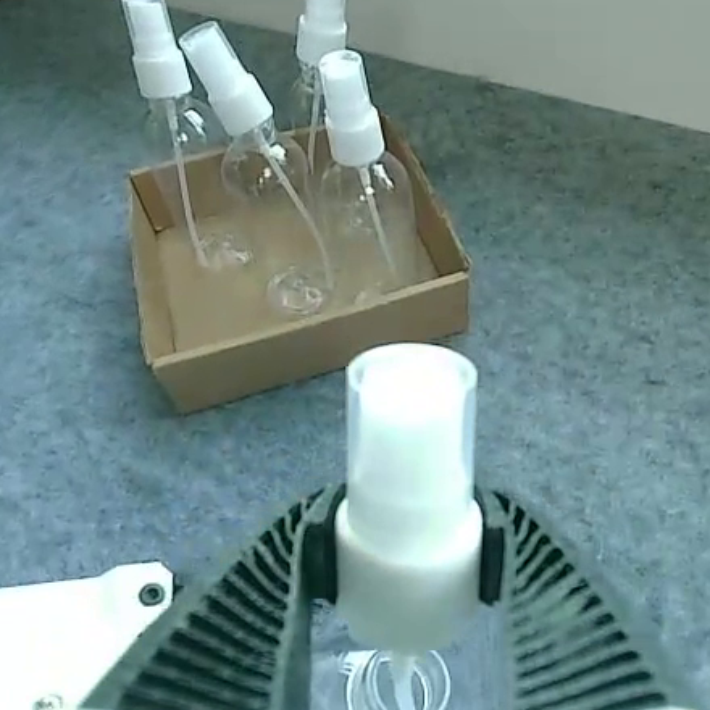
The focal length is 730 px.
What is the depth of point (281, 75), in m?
0.55
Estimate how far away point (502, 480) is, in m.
0.33
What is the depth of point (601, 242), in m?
0.42
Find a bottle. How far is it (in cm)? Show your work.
Pixel: (367, 205)
Edge pixels: (319, 183), (403, 166)
Size in pixels = √((403 - 319)² + (183 - 166)²) = 86 px
Real size ≈ 3.8 cm
Distance = focal length × real size / size in pixels = 730 × 3.8 / 86 = 32.3 cm
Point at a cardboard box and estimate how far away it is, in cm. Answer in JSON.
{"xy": [217, 346], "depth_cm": 33.1}
